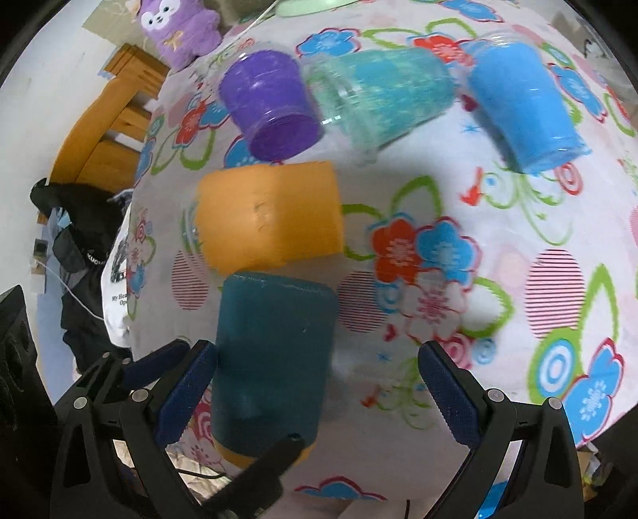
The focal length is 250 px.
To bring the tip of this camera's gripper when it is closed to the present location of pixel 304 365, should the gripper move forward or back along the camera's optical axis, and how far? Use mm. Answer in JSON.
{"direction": "back", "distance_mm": 21}

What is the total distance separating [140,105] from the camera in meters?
0.400

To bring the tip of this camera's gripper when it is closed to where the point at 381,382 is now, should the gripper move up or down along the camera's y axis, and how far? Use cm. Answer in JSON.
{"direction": "down", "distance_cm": 3.2}

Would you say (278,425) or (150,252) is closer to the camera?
(278,425)

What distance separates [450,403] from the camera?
0.073m

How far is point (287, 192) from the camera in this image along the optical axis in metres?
0.112

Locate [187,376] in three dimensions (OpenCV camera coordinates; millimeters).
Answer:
(-50, 40, 79)

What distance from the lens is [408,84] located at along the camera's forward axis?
9.6 centimetres

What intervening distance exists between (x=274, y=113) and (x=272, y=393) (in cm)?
15.6

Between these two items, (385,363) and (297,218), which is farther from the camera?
(385,363)

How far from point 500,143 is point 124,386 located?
30.4cm

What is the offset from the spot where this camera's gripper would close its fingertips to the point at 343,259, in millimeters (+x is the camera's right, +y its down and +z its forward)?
(15, -45, 26)

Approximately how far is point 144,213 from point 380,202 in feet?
0.932

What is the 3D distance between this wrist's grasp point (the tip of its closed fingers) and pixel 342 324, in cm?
2.7

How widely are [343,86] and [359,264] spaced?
0.103 m

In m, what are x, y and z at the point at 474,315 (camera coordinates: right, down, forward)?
(0.093, 0.025, 0.123)

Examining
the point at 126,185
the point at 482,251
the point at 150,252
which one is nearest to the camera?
the point at 482,251

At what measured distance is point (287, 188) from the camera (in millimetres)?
112

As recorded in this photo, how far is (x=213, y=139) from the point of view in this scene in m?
0.216

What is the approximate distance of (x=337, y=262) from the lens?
156 mm

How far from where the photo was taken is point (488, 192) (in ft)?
0.404

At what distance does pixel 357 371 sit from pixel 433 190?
0.125 metres

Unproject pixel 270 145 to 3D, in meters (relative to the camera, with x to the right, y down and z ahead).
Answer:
(-0.032, -0.088, 0.152)

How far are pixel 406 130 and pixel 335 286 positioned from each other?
111mm

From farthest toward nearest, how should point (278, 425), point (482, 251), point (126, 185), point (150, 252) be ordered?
point (126, 185), point (150, 252), point (482, 251), point (278, 425)

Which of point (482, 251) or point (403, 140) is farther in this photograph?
point (403, 140)

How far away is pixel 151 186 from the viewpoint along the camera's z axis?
0.832 ft
